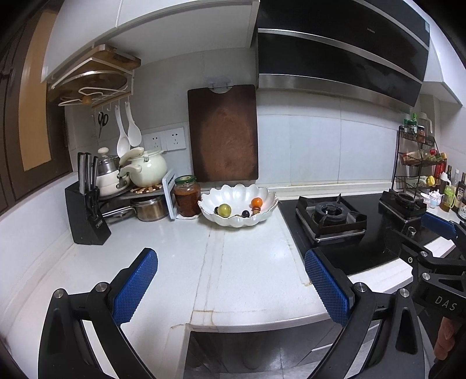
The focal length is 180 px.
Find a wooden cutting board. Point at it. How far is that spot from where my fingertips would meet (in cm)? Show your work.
Where the fingertips would meet: pixel (230, 244), depth ≈ 13.1 cm
Wooden cutting board: pixel (223, 134), depth ≈ 66.8 cm
Ahead = object depth - fingertip depth = 66.8 - 13.1 = 53.7 cm
Right of the fingertips ≈ -2.8 cm
Down from the fingertips ≈ -28.1 cm
Distance = sqrt(ahead^2 + right^2 + down^2) = sqrt(53.7^2 + (-2.8)^2 + (-28.1)^2) = 60.7 cm
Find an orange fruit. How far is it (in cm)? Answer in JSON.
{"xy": [256, 202], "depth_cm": 66.7}
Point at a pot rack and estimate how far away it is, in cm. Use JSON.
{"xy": [168, 195], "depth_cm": 59.8}
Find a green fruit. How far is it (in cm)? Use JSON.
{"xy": [224, 209], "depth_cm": 61.8}
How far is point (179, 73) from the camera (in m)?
0.584
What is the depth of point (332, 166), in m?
0.735
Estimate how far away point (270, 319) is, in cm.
27.7
